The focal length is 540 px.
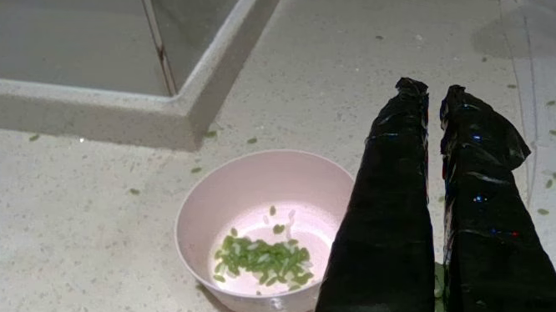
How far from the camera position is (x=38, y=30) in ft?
1.43

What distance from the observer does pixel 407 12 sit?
597 millimetres

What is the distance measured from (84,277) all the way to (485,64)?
0.39 meters

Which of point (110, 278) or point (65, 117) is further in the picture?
point (65, 117)

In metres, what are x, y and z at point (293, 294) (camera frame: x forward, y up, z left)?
(0.310, -0.078, -0.010)

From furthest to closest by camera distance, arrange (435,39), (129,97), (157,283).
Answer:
(435,39) > (129,97) > (157,283)

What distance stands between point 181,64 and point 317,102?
0.12 metres

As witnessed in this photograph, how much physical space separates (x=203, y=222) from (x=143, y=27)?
145mm

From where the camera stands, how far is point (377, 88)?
0.51 metres

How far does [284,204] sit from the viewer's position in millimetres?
412

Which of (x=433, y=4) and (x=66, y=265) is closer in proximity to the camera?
(x=66, y=265)

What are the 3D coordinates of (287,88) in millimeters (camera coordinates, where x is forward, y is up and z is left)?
(514, 63, -11)

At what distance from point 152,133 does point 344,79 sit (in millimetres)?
181

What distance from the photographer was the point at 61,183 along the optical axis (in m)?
0.45

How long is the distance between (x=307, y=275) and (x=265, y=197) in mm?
73

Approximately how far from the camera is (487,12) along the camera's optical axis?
1.910 ft

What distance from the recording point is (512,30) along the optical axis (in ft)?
1.81

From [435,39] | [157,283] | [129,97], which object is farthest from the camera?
[435,39]

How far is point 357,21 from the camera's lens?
59.0 cm

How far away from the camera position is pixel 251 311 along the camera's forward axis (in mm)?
336

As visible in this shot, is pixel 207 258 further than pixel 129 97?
No

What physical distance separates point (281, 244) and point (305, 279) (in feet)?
0.10

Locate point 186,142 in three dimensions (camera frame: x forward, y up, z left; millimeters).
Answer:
(458, 11, 71)
